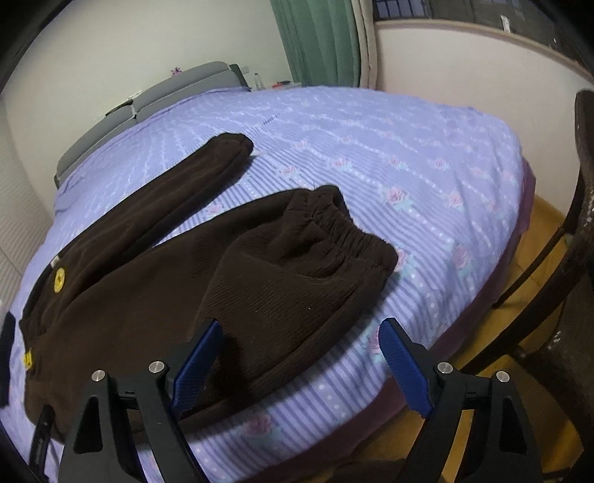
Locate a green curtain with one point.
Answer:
[319,40]

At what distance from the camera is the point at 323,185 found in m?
0.186

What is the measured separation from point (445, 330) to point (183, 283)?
0.743 ft

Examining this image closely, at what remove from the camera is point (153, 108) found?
1256mm

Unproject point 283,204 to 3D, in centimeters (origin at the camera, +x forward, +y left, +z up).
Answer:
(19.1, 1.3, 4.4)

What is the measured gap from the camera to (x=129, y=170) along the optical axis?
1.703 feet

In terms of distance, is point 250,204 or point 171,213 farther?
point 171,213

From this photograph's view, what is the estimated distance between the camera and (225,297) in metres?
0.139

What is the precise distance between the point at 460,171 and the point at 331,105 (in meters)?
0.351

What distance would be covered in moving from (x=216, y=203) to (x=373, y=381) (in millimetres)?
248

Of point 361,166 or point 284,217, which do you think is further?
point 361,166

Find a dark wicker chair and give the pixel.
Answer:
(579, 260)

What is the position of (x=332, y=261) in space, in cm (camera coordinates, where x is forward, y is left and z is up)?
(14.9, -2.1, -0.4)

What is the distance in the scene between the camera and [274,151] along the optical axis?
31.8cm

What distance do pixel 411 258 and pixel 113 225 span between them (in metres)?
0.370

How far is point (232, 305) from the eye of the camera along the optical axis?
0.135 meters

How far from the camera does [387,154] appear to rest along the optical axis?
25.6 cm

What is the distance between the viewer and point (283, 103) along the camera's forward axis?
568 millimetres

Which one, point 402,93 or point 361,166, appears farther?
point 402,93
